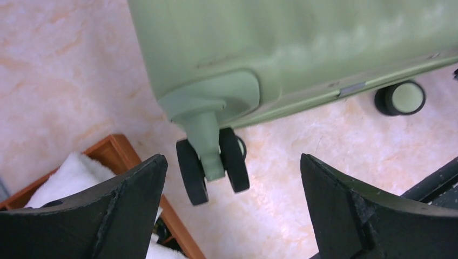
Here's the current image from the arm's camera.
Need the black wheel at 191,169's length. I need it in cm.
5.4
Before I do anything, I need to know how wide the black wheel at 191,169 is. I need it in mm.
17
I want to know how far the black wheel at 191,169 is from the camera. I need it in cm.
18.1
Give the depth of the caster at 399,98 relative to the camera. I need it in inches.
14.3
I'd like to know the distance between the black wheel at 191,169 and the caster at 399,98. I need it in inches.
14.0
